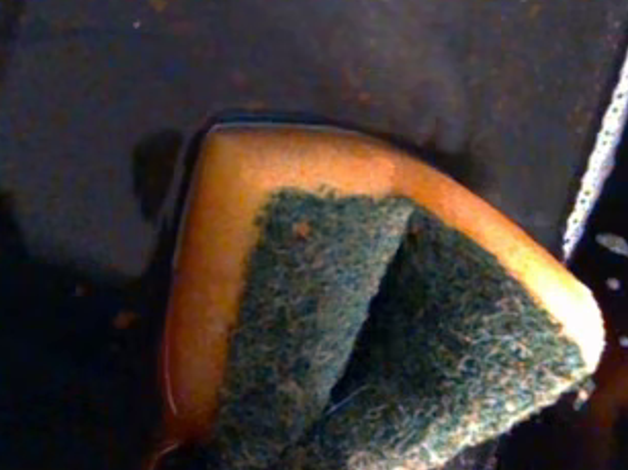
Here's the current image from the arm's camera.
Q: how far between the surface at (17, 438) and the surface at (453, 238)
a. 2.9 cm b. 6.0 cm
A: b. 6.0 cm
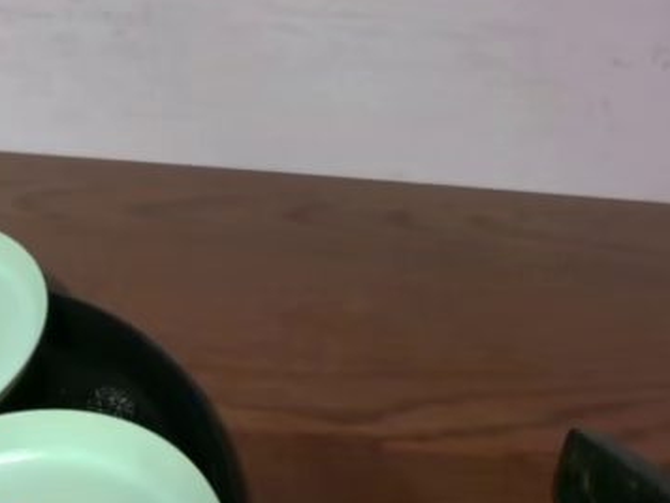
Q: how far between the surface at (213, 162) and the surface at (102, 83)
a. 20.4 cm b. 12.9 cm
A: b. 12.9 cm
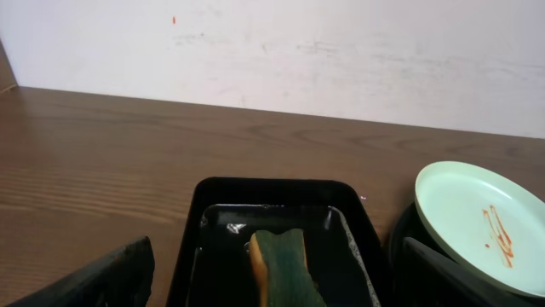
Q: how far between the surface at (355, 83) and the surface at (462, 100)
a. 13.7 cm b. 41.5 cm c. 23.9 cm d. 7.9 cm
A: c. 23.9 cm
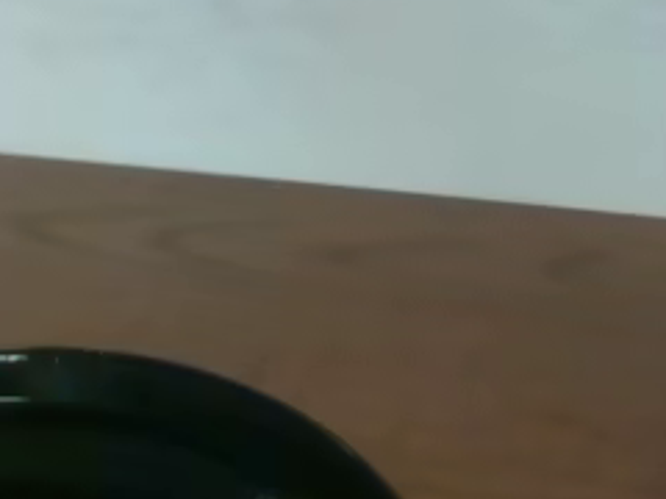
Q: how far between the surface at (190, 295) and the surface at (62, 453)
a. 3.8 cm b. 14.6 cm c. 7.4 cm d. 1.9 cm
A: b. 14.6 cm
